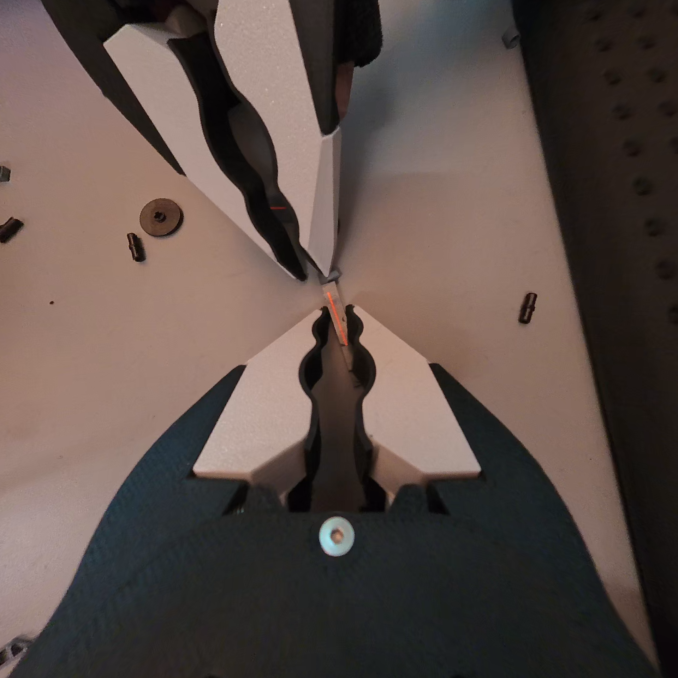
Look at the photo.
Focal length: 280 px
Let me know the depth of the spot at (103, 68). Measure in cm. About 9.6 cm.
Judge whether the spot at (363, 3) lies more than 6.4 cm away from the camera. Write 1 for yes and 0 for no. 1
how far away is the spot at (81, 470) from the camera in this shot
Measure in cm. 14.4 cm, roughly.
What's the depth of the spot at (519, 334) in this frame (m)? 0.150 m.
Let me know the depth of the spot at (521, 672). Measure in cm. Around 3.6 cm.
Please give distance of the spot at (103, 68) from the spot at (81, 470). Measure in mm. Roughly 173 mm in a straight line.
